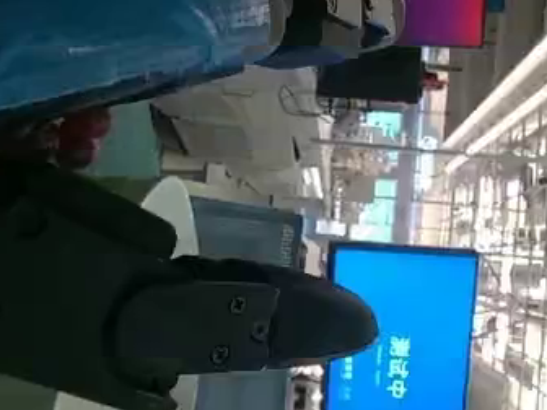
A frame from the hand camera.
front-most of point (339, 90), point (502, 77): Point (339, 90)
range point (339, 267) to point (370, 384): 1 ft
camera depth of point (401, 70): 8 ft
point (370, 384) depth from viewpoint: 5 ft
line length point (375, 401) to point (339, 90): 4 ft
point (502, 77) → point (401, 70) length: 10 ft
